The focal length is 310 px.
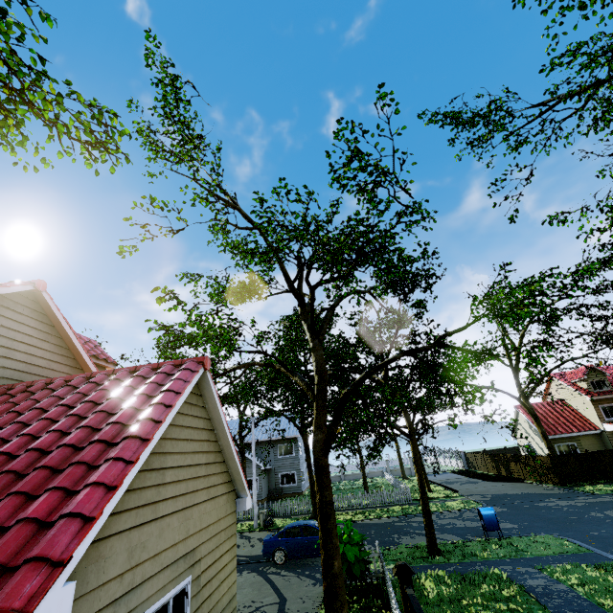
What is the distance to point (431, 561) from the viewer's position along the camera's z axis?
12.4 meters

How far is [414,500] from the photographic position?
25422 millimetres

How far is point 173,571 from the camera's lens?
538cm

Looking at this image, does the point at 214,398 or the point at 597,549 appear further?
the point at 597,549

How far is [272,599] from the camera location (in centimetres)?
1057

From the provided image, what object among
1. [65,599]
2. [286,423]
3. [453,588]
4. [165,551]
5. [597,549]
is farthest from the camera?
[286,423]

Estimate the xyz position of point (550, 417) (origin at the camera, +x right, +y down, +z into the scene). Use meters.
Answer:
(25.85, 11.73, 32.50)

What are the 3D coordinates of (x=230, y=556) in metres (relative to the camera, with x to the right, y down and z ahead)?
(-1.92, 6.30, 7.71)

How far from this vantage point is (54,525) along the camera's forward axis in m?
3.61

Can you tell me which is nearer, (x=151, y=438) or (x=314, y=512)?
(x=151, y=438)

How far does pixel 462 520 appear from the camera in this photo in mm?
18094

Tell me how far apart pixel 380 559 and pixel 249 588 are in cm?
526

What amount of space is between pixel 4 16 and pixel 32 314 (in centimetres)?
681

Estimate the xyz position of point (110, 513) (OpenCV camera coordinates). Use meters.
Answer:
(-2.70, 2.86, 4.23)

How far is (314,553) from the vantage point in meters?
14.2

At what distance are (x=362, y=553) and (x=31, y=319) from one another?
12703 mm

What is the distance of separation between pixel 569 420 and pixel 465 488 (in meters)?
13.4

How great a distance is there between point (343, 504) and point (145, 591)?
25989 mm

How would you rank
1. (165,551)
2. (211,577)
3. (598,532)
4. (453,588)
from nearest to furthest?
(165,551) → (211,577) → (453,588) → (598,532)

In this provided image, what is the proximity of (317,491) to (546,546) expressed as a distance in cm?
1192

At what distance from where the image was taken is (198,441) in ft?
23.1

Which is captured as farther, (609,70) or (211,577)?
(609,70)

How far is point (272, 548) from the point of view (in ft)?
47.4
